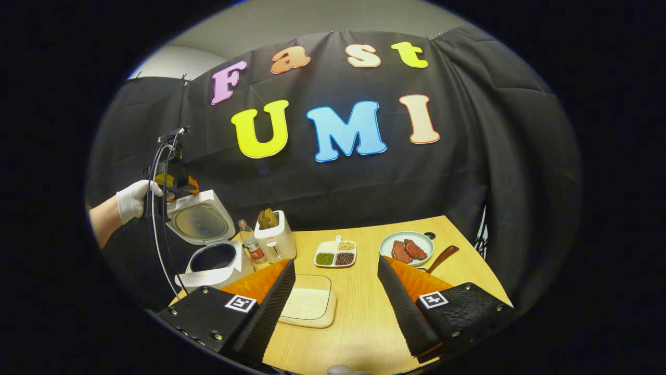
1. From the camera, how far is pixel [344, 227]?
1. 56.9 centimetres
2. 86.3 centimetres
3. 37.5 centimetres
2.
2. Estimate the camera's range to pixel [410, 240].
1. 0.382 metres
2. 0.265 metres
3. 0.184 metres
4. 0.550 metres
4.
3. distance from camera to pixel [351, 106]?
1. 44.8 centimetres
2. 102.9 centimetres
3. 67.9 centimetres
3.
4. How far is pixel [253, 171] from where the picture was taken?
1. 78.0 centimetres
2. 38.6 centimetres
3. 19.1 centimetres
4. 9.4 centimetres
1.
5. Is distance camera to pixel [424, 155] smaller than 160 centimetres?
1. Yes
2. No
1.
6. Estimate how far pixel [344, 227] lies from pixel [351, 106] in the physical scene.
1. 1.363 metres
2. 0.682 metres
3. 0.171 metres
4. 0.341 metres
2.
